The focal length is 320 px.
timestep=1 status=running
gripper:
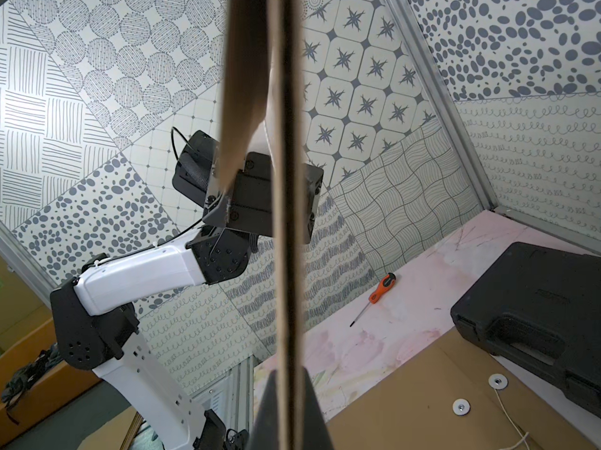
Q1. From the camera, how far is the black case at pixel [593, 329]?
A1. 42.3 cm

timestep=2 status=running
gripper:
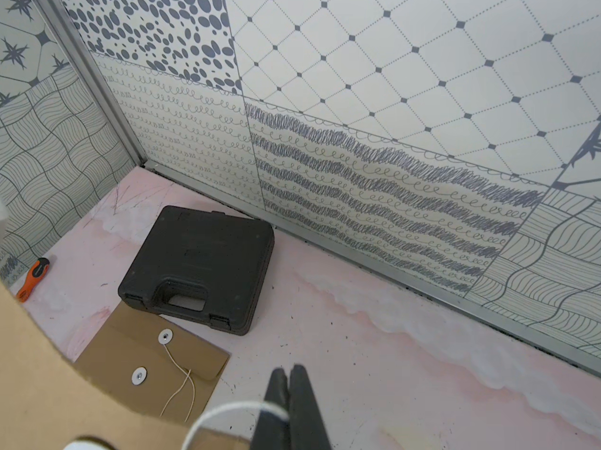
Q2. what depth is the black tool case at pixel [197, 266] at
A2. 55.1 cm

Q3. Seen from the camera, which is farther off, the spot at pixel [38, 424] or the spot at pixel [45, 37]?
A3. The spot at pixel [45, 37]

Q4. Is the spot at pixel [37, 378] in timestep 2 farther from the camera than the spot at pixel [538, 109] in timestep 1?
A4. No

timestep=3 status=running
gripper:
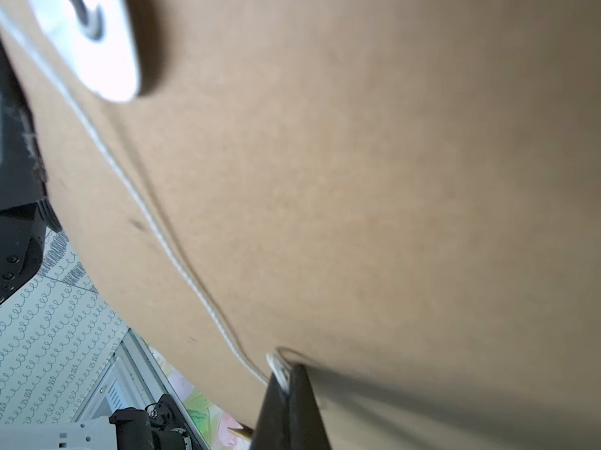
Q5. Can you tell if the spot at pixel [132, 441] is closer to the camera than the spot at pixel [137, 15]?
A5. No

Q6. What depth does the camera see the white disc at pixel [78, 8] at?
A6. 4.0 cm

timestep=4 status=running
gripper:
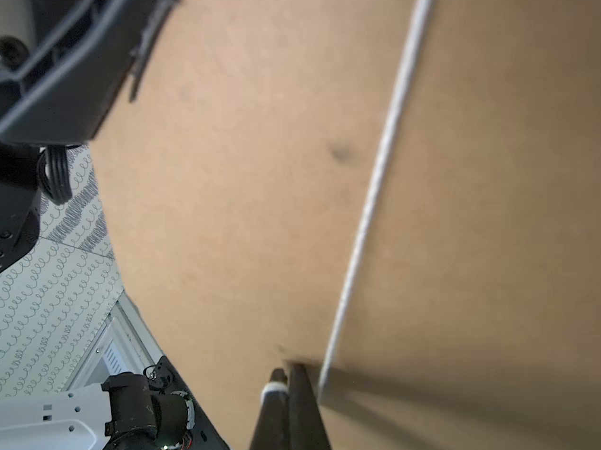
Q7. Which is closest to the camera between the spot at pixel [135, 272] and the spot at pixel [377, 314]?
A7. The spot at pixel [377, 314]

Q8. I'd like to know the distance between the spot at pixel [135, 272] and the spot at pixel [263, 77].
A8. 8.3 cm

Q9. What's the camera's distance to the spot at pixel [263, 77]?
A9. 5.2 cm

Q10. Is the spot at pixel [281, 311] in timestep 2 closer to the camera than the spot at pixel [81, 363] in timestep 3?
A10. Yes

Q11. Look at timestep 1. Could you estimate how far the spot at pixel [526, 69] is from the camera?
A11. 51.9 cm

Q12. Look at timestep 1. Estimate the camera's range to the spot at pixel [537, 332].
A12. 46.8 cm

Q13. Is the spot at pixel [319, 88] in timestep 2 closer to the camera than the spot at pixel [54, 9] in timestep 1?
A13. Yes

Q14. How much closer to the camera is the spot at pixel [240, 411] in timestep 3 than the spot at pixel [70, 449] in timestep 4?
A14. 16.6 cm

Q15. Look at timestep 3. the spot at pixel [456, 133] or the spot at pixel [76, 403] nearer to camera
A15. The spot at pixel [456, 133]

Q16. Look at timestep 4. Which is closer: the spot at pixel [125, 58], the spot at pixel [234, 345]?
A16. The spot at pixel [125, 58]

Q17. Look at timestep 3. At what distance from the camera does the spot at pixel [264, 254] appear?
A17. 6.2 cm

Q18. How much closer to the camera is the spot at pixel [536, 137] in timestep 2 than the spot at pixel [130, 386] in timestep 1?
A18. 14.7 cm

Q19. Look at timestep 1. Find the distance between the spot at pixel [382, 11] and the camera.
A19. 69.2 cm

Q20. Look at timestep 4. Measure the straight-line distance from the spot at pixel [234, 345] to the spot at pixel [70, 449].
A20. 37.9 cm

